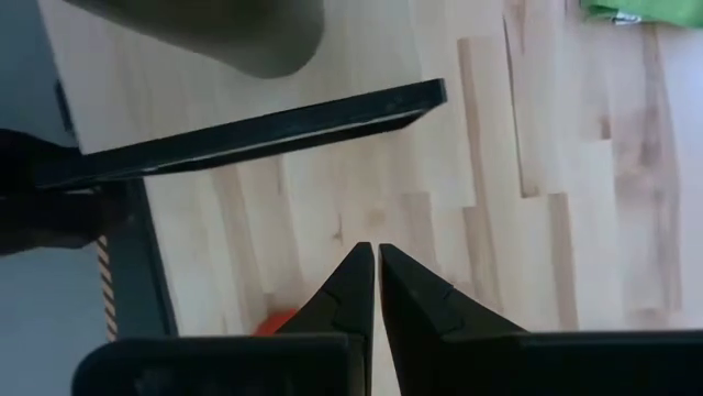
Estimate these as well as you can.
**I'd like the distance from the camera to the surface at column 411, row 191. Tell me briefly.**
Depth: 34.6 cm.

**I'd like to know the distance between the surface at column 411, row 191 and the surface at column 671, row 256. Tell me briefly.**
Approximately 26.0 cm.

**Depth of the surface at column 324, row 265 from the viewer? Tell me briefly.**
It's roughly 35.9 cm from the lens.

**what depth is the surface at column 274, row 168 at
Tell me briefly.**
Depth: 34.8 cm.

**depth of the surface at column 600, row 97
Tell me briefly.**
Depth: 32.6 cm.

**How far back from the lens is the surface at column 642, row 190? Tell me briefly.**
About 33.5 cm from the camera.

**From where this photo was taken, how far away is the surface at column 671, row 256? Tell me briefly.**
The camera is 34.2 cm from the surface at column 671, row 256.

